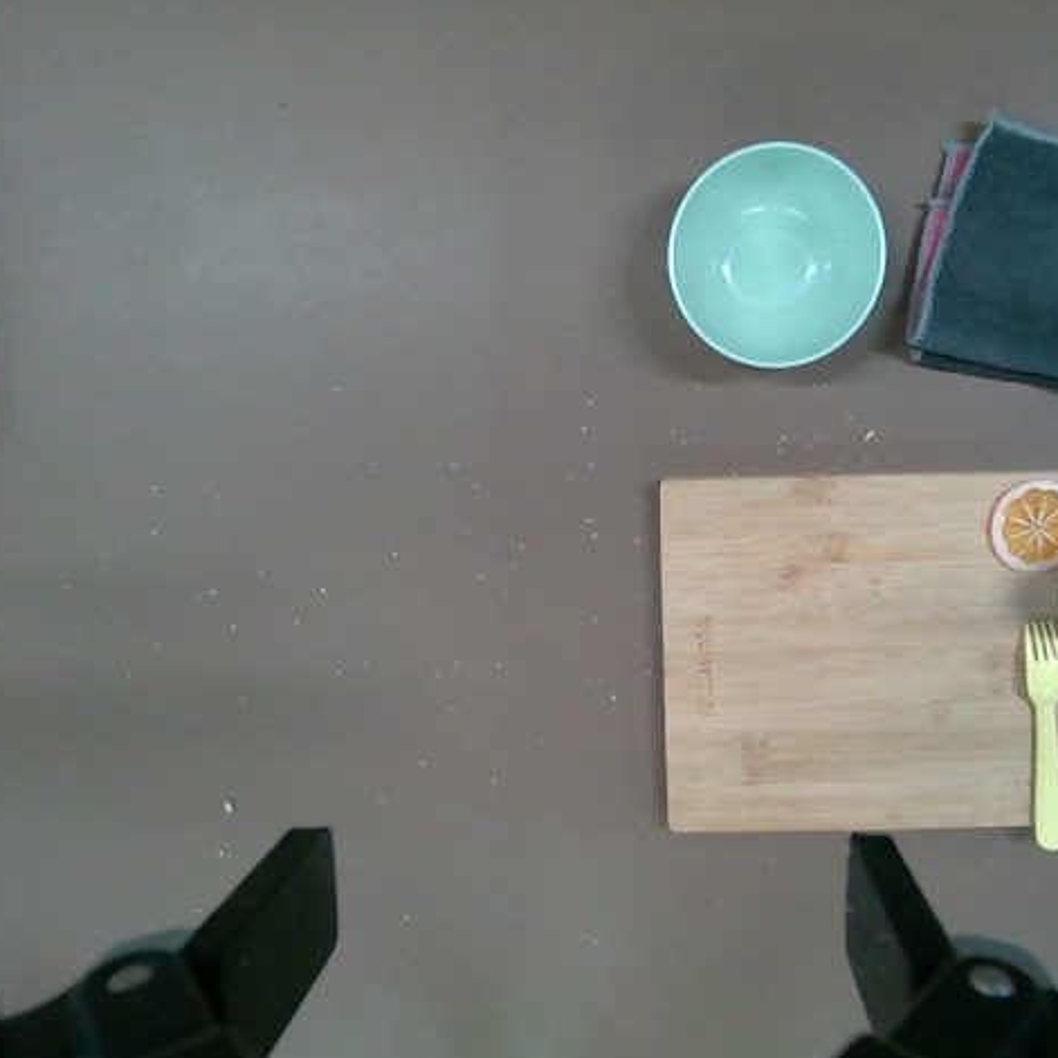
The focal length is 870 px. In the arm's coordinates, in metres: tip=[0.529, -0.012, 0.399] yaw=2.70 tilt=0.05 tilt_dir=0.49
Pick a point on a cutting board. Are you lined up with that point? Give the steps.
Cutting board: at (843, 614)
Going straight down, the gripper lands at: (653, 532)
Gap right in the image: about 0.121 m
Gap up in the image: about -0.051 m
Image right, in the arm's axes = (cos(yaw), sin(yaw)) = (cos(2.70), sin(2.70)) = (-0.904, 0.427)
Image up, in the arm's axes = (-sin(yaw), cos(yaw)) = (-0.427, -0.904)
Move = gap right * image right + gap up * image up = 0.121 * (-0.904, 0.427) + (-0.051) * (-0.427, -0.904) = (-0.088, 0.098) m
New position = tip + move = (0.529, -0.012) + (-0.088, 0.098) = (0.441, 0.086) m
Distance to move = sqrt((-0.088)^2 + 0.098^2) = 0.132 m
Lined up (within 0.02 m)? 0.132 >= 0.02, so no
